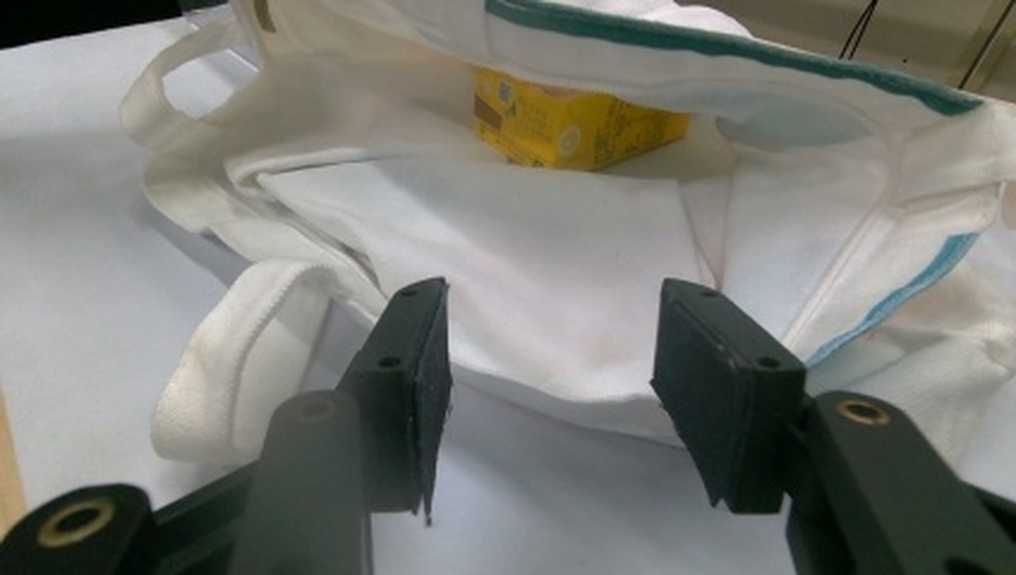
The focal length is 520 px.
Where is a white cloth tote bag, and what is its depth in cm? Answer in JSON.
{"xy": [336, 173], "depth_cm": 23.8}
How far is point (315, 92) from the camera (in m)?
0.262
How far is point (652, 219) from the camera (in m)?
0.212
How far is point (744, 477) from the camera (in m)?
0.071
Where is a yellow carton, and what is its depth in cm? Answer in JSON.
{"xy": [554, 128], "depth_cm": 24.0}
